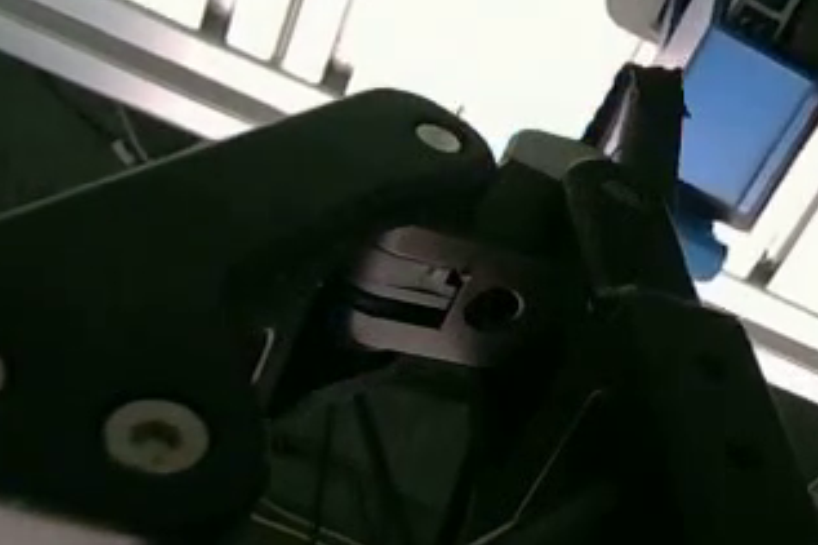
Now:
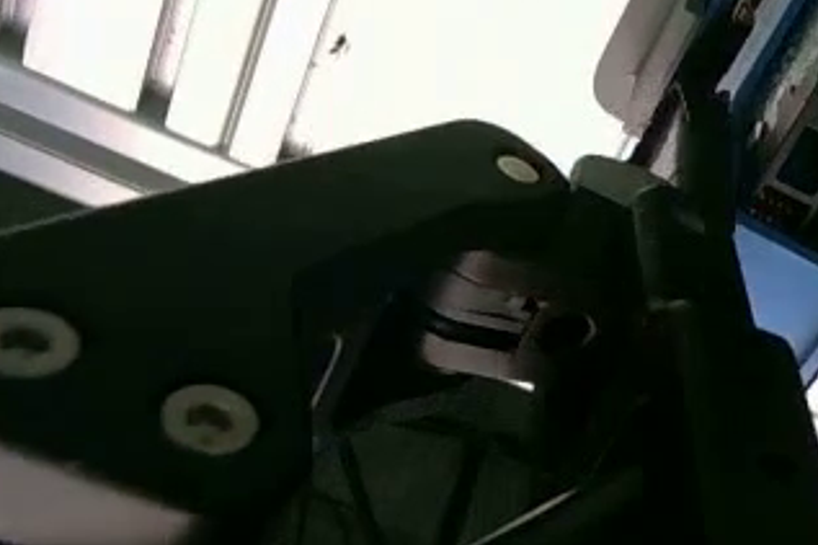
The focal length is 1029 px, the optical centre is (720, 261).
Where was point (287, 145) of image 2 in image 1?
[332, 62]
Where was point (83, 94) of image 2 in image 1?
[155, 13]
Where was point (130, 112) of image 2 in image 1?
[195, 30]
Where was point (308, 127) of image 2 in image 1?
[349, 47]
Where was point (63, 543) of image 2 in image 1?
on the gripper
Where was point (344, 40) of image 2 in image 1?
out of view
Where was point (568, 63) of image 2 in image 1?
out of view
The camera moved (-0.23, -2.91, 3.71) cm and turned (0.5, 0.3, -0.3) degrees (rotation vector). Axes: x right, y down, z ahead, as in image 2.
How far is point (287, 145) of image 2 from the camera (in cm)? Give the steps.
Match in image 1: (332, 62)
Lens distortion: small
With the camera's turn undone = (332, 62) rotated by (-0.5, -0.3, 0.3) degrees = (328, 69)
Shift in y = 69 - 145 = -76 px
Pixels from centre = 69 - 261 = -192 px
Depth = (focal length * move down - pixels from centre * move ahead) / shift = (1029 * (-2.91) - (-192) * 3.71) / (-76) = (-2994.39 - (-712.32)) / (-76) = -2282.07 / (-76) = 30.0 cm
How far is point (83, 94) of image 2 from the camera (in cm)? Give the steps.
Match in image 1: (155, 13)
Lens distortion: too large to triangulate
Estimated depth: about 28.5 cm
